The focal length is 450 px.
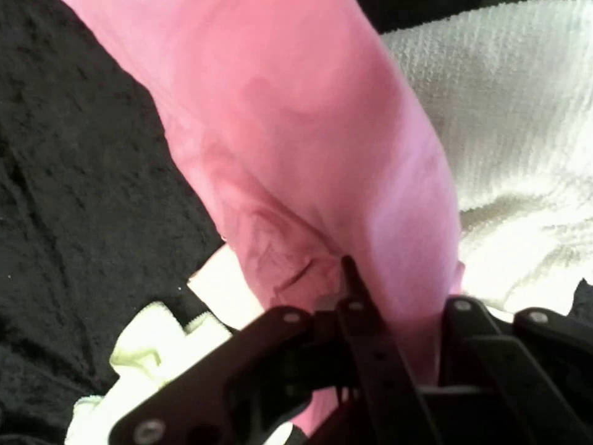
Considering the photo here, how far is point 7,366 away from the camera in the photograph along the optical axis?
1.261 ft

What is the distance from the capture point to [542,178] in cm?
24.0

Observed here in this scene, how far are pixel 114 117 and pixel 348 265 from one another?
23.0 centimetres

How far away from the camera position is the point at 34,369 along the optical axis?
1.268ft

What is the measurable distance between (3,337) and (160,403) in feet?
1.182

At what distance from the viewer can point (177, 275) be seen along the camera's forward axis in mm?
361

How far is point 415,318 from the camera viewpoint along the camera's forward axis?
136mm

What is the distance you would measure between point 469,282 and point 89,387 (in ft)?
1.080

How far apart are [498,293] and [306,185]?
0.642 ft

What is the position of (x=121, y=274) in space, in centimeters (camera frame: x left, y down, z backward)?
(13.8, 4.1, -35.8)

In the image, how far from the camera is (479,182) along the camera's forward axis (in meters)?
0.259

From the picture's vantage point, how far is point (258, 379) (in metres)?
0.103

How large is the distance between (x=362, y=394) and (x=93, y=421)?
355 mm

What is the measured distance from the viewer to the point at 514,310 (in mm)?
295

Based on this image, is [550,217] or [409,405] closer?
[409,405]

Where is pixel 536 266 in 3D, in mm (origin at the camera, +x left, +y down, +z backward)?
(-154, 28, -289)

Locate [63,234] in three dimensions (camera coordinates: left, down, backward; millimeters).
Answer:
(176, 9, -343)

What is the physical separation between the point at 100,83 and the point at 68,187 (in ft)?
0.262

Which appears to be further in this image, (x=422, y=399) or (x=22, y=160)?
(x=22, y=160)

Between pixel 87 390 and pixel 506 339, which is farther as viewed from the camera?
pixel 87 390

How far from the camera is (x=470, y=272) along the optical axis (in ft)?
0.938

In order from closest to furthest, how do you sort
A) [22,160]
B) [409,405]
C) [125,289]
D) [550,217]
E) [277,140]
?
[409,405], [277,140], [550,217], [22,160], [125,289]

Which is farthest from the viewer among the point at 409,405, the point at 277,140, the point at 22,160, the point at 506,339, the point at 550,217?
the point at 22,160
